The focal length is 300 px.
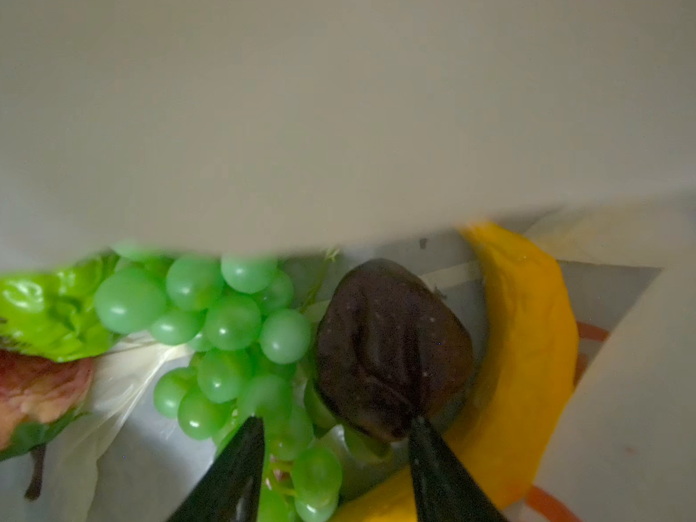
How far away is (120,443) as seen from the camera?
0.488 ft

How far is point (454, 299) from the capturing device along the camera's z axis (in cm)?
14.2

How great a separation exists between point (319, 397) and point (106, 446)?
12.9 cm

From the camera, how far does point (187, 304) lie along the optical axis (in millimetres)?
102

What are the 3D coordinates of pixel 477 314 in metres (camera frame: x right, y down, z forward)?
(0.059, 0.023, 0.140)

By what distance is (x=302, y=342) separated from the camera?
0.11 meters

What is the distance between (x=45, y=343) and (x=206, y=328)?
0.06 meters

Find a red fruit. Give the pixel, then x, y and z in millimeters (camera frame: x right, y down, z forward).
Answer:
(0, 399), at (-132, 49, 107)

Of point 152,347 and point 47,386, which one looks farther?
point 152,347

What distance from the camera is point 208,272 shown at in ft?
0.34

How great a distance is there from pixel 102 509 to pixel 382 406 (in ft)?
0.53

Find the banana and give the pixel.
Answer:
(529, 343)

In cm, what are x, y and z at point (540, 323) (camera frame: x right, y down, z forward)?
(7.1, 2.2, 11.3)

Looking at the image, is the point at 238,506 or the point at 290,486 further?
the point at 290,486

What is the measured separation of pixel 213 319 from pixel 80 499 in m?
0.14

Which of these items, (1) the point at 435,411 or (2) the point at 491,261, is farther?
(2) the point at 491,261

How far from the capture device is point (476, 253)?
0.14 meters

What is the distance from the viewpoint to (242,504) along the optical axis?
0.250 feet

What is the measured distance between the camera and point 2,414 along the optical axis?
0.355ft
